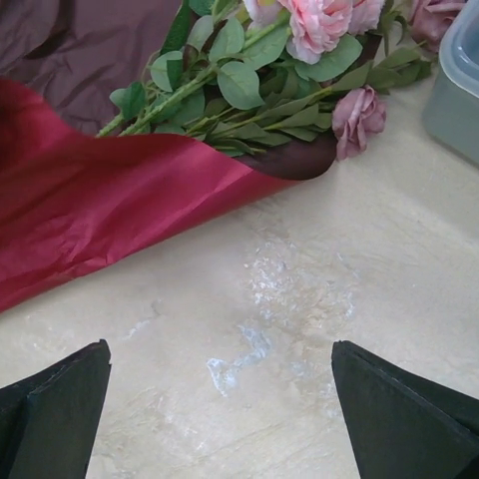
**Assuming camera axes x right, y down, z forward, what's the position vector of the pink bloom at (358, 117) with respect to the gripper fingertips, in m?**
(0.098, -0.129, 0.169)

